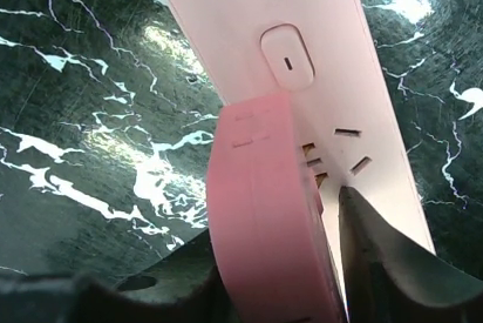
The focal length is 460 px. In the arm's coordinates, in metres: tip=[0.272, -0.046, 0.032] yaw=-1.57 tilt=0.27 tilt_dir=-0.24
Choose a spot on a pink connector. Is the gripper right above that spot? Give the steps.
Pink connector: pixel (272, 254)
Spot straight below the gripper: (301, 198)
Gap right in the image ≈ -0.007 m
Gap up in the image ≈ 0.037 m (as if seen from straight overhead; perspective puts the point's pixel below the landing spot)
Image right, in the arm's axes = (cos(yaw), sin(yaw)) = (cos(-1.57), sin(-1.57)) = (0.001, -1.000)
Image up, in the arm's axes = (-sin(yaw), cos(yaw)) = (1.000, 0.001)
Move = gap right × image right + gap up × image up = -0.007 × (0.001, -1.000) + 0.037 × (1.000, 0.001) = (0.037, 0.007) m
New position = tip + move = (0.272, -0.046) + (0.037, 0.007) = (0.309, -0.039) m
Length of the move = √(0.037² + 0.007²) = 0.038 m
Lined up (within 0.02 m)? 0.038 ≥ 0.02, so no
